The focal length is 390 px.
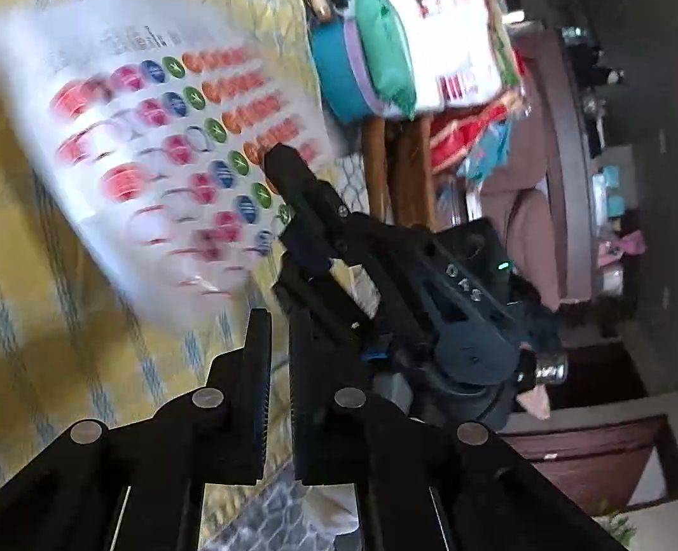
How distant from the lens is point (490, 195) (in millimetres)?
1648

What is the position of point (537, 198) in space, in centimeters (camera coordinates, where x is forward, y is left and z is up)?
(160.7, -91.3, 31.4)

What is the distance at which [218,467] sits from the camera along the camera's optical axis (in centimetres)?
7.0

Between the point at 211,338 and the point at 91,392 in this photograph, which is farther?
the point at 211,338

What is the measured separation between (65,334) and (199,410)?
0.273ft

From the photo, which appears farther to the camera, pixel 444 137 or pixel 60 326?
pixel 444 137

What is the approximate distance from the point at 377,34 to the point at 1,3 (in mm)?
311

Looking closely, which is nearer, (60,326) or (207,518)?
(60,326)

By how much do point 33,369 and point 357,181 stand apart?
34.8cm

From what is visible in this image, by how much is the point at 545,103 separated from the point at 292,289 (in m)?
1.949

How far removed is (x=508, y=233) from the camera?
1651 millimetres

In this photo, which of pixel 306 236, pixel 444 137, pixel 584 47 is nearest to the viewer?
pixel 306 236

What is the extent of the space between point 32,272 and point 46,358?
32 mm

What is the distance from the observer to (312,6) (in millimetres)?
312

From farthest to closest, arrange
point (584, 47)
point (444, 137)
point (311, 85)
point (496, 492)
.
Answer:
point (584, 47) → point (444, 137) → point (311, 85) → point (496, 492)

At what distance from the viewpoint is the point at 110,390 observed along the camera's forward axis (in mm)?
137

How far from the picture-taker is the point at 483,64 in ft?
1.481

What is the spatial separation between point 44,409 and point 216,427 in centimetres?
8.7

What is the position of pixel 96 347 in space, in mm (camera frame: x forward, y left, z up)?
(133, 94, -31)

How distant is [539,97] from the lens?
1620mm

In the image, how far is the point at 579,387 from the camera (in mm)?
3242

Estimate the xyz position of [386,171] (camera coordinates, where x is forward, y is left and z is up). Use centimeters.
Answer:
(47.9, -6.1, 12.8)

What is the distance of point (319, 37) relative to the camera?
0.329 meters
